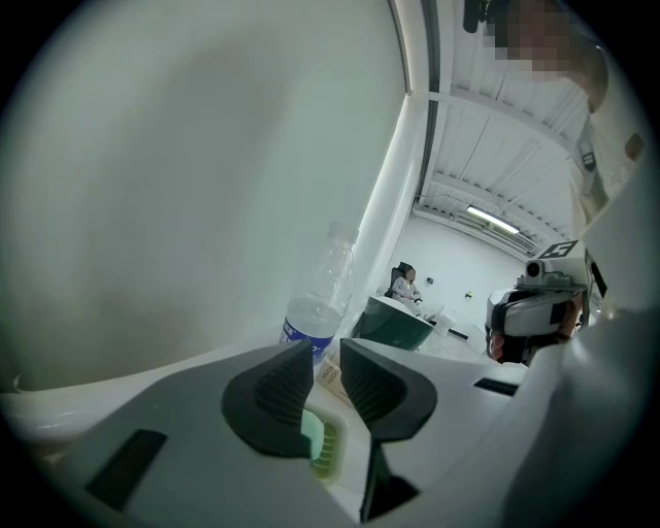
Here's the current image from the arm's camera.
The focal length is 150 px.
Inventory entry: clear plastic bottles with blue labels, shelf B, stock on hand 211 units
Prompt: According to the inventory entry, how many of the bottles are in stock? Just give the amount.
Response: 211 units

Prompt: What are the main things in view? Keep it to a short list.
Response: Black gripper jaws, clear bottle, green soap-like item, two people, handheld device, ceiling light

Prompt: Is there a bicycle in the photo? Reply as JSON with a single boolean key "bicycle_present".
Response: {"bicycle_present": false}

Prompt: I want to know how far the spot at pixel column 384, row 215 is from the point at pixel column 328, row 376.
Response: Approximately 100.1 cm.

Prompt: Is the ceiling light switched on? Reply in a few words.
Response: Yes, it's lit.

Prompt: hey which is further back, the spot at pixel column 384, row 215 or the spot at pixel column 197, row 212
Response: The spot at pixel column 384, row 215 is further away.

